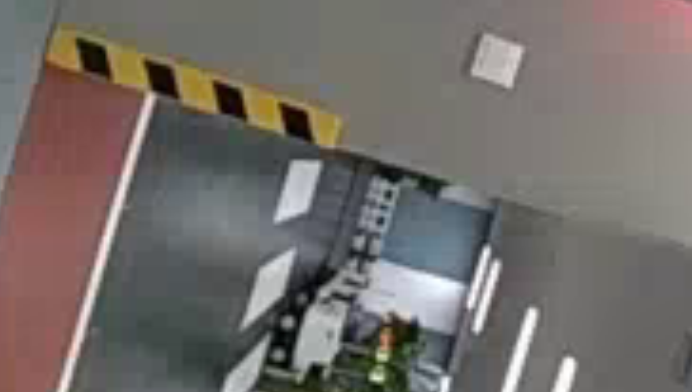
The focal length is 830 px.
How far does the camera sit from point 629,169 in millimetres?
2189

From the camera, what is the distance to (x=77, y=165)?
304.8 centimetres

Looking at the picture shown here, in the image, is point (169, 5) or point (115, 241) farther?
point (115, 241)

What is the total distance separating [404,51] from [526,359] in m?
4.597

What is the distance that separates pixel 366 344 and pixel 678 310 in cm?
396.3

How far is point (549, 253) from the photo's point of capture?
6.754 meters

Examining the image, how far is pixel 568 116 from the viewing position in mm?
2207

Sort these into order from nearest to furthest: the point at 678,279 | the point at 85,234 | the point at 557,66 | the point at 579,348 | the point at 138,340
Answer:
the point at 557,66, the point at 85,234, the point at 138,340, the point at 678,279, the point at 579,348

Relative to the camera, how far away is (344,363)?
25.489ft

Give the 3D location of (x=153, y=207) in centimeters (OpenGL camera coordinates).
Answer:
(-73.1, -4.6, -348.0)

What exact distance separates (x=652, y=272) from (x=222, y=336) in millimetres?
2648

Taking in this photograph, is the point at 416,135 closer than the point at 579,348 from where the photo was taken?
Yes

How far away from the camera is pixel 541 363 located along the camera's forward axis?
20.271 feet

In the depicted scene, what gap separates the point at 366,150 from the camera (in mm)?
2257

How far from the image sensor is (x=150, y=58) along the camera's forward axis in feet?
7.574

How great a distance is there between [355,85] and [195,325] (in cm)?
267.6

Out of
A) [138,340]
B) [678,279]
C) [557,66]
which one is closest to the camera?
[557,66]

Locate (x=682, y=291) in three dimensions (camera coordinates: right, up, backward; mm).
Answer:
(1823, -522, -4227)

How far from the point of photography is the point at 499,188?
2.225 metres

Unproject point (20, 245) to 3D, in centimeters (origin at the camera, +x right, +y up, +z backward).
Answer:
(-107.1, -16.9, -306.7)

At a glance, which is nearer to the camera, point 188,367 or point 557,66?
point 557,66

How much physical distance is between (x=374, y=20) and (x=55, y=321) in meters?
1.610

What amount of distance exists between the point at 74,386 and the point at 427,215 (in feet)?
15.889
